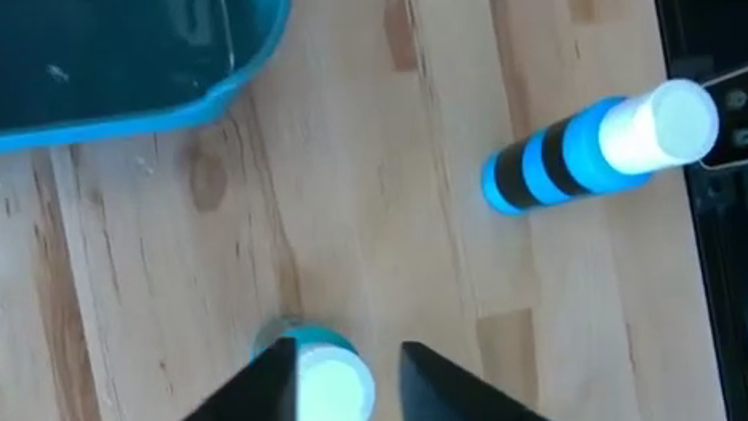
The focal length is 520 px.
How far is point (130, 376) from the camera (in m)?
0.233
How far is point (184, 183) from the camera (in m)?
0.237
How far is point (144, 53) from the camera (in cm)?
23.2
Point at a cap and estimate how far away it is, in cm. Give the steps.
Position in the image: (659, 128)
Edges: (643, 95), (675, 165)
Size in pixels = √((675 − 643)² + (165 − 95)²) = 77 px
Real size ≈ 2.5 cm
Depth = focal length × real size / size in pixels = 520 × 2.5 / 77 = 16.9 cm
